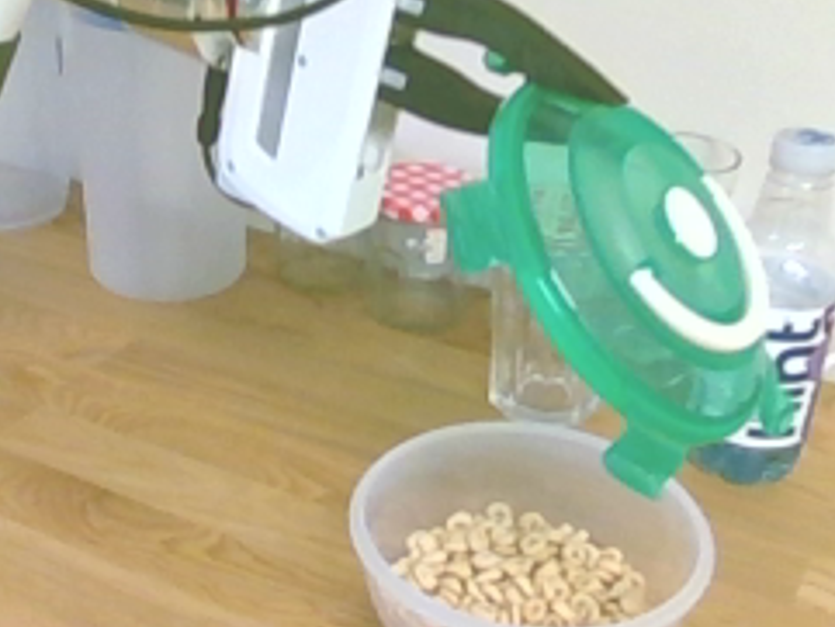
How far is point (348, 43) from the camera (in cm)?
55.2
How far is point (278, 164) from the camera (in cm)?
59.4
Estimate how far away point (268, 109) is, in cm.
59.1
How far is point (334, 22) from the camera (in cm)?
55.3
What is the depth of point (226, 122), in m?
0.605
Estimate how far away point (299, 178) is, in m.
0.589
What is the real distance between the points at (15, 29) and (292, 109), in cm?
12.2
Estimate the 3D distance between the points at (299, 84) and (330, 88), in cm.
1.6
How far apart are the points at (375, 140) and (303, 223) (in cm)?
4.9
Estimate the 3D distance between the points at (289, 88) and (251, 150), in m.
0.037
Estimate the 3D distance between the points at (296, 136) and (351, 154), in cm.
2.8
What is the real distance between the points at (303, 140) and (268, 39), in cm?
4.6
